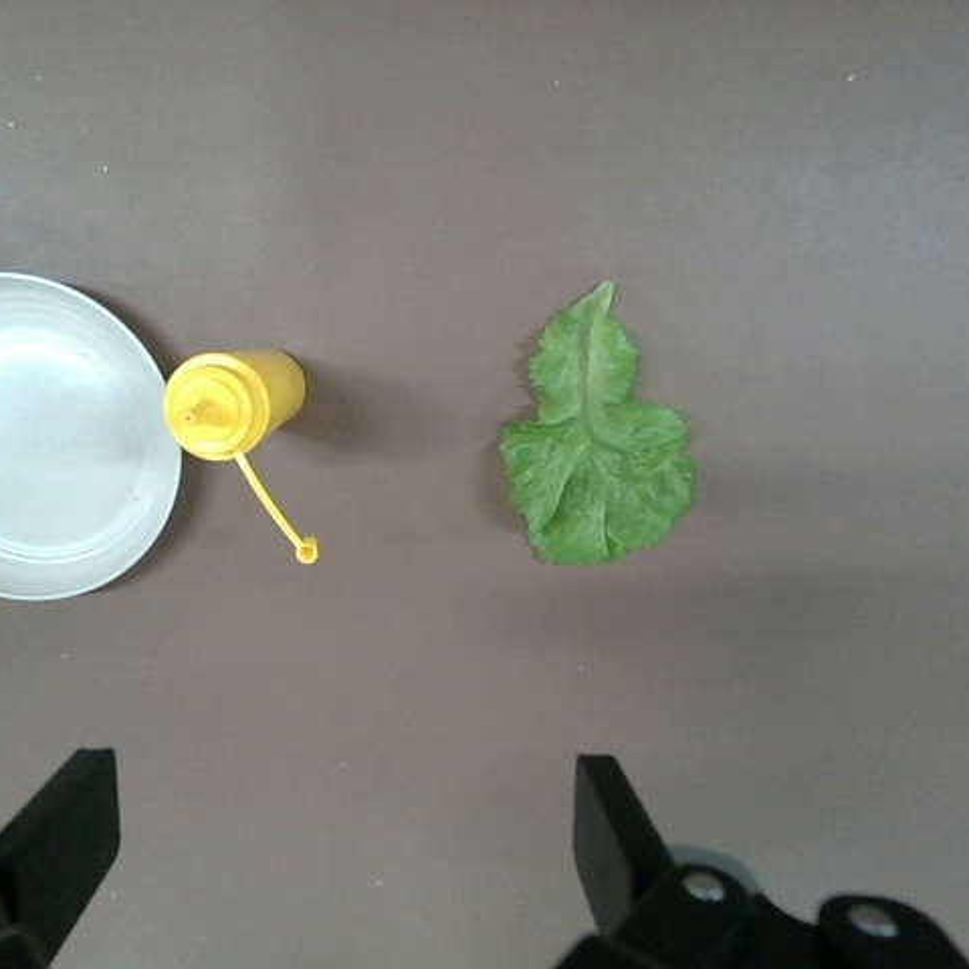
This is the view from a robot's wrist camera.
Input: From the camera's perspective, if the gripper moves sideways to knock the green lettuce leaf at pixel (598,435) aside, is the gripper side closest to the green lettuce leaf at pixel (598,435) its right or left?
Output: Right
Input: If this photo were rotated a quarter turn counterclockwise, would the yellow squeeze bottle at pixel (233,400) end up below or above the green lettuce leaf at pixel (598,435)?
Output: Below
Input: If the yellow squeeze bottle at pixel (233,400) were slid sideways to the nearer side edge of the photo, which edge would it reach, right or left?
Output: Left
